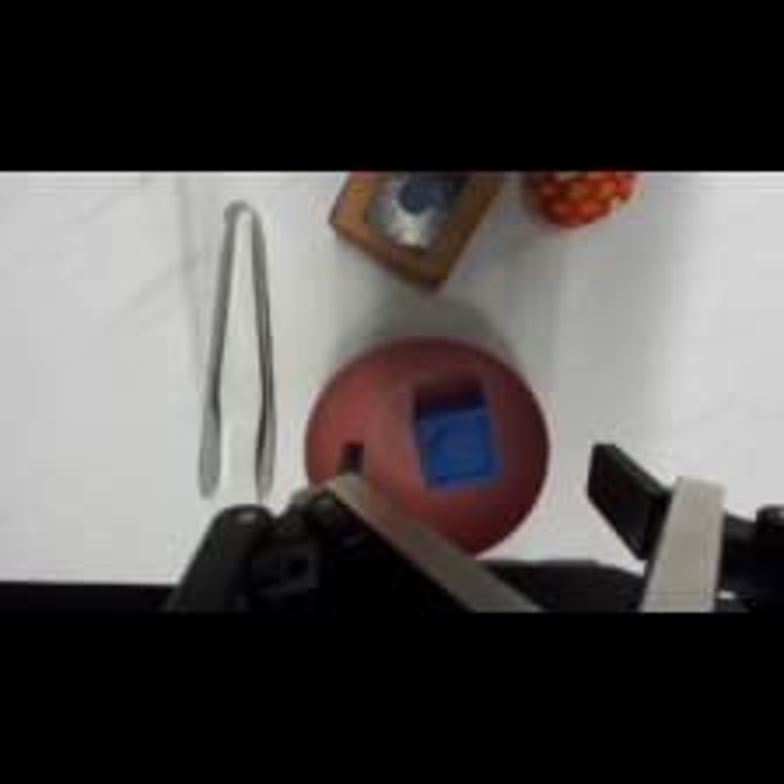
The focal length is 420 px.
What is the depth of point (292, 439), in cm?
36.2
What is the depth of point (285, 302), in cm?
33.3
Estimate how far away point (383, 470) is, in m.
0.36
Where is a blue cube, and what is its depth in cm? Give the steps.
Pixel: (453, 435)
Opposite edges: (416, 448), (492, 433)
Size in pixels = sqrt((492 - 416)^2 + (448 - 433)^2) = 77 px
True size ≈ 5.5 cm
Distance = focal length * true size / size in pixels = 420 * 5.5 / 77 = 30.0 cm
